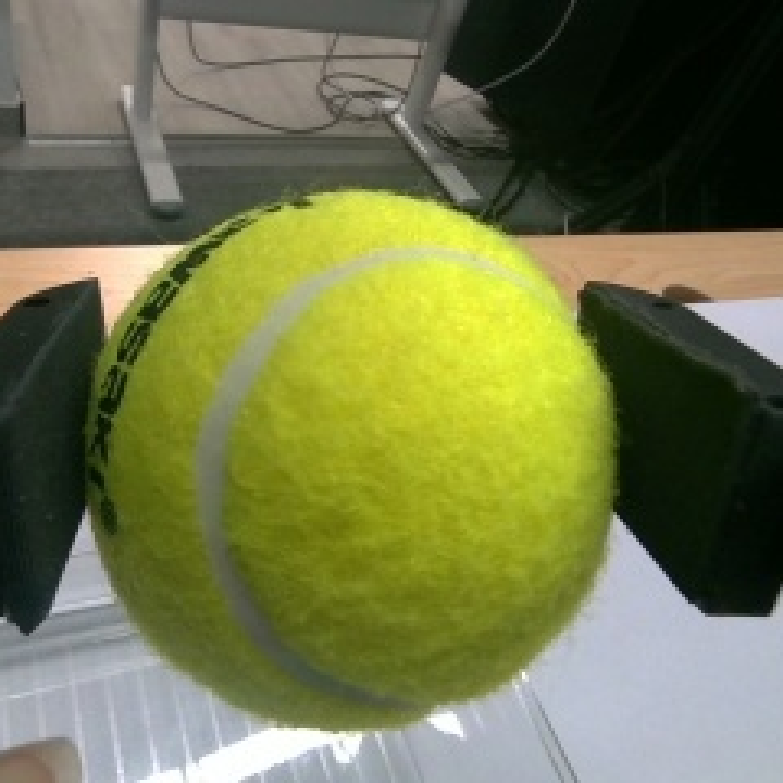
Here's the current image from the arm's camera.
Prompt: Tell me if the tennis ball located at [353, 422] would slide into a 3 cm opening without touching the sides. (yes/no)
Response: no

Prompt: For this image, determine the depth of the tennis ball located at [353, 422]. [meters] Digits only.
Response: 0.060

